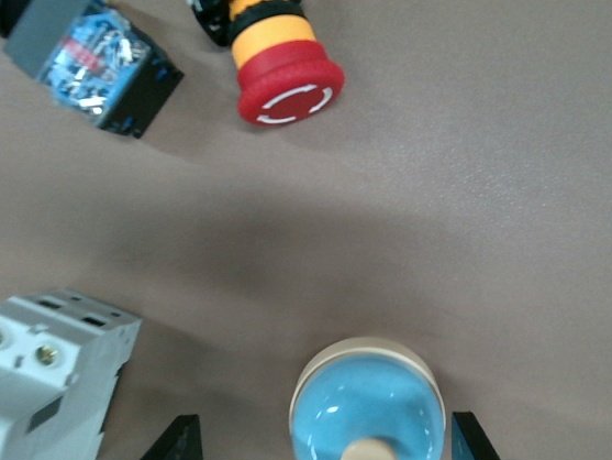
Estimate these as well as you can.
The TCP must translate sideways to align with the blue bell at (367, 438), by 1.5 cm right.
